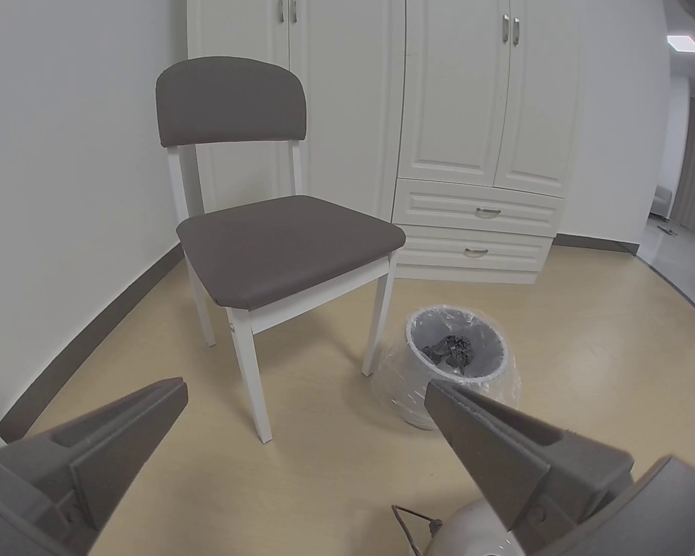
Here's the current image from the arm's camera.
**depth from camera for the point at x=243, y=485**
Approximately 0.449 m.

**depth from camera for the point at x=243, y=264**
Approximately 0.365 m.

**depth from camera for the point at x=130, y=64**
Approximately 0.583 m.

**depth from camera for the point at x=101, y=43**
Approximately 0.422 m.

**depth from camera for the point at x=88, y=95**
Approximately 0.458 m.

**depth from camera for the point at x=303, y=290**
Approximately 0.402 m.

